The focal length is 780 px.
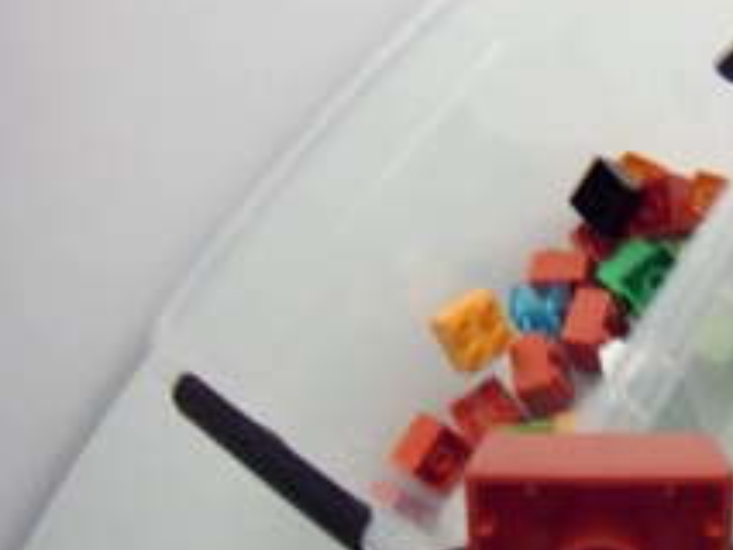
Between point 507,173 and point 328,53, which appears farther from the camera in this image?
point 328,53

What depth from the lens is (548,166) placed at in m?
0.413

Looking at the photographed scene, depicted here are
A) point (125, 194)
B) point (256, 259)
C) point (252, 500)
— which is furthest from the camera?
point (125, 194)

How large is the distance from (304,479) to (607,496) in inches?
5.77

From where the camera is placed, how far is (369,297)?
1.197ft

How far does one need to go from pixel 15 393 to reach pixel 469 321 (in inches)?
14.41

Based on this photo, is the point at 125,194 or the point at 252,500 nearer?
the point at 252,500

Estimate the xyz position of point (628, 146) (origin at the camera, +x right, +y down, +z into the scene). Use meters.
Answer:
(0.149, -0.077, 0.432)

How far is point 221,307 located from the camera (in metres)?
0.319

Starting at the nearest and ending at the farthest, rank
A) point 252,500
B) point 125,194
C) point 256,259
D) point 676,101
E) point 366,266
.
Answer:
point 256,259 → point 366,266 → point 676,101 → point 252,500 → point 125,194

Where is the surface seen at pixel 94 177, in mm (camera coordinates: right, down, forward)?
(-200, -72, 541)

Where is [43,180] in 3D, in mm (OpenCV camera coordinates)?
(-231, -69, 516)

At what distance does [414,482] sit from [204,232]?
31.5 cm

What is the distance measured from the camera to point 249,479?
1.570 ft

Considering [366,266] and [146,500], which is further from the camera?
[146,500]

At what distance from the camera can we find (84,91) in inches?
20.20

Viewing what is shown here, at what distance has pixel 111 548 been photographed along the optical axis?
0.513 meters

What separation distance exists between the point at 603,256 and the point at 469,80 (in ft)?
0.393

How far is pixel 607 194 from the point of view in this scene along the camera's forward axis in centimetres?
39.1

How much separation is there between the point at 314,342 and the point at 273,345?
21mm

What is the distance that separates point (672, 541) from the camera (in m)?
0.086

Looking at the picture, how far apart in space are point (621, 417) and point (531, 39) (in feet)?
0.800

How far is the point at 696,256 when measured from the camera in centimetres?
21.1
